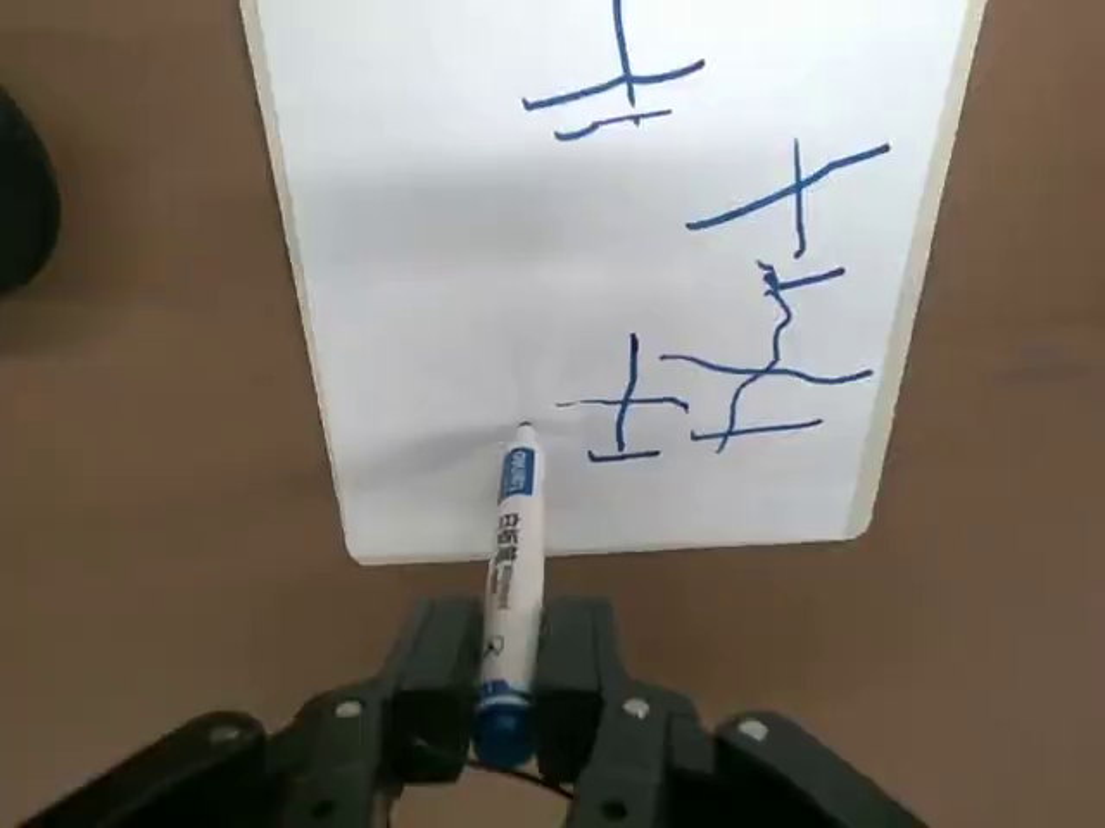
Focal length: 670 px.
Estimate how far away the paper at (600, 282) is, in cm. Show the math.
Physical size ≈ 22.1 cm
Endpoints: (296, 282), (922, 282)
Apparent size = 922 − 296 = 626 px
Distance = focal length × physical size ÷ apparent size = 670 × 22.1 ÷ 626 = 23.7 cm
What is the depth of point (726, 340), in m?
0.244
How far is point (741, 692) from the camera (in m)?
0.329
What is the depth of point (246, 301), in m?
0.231
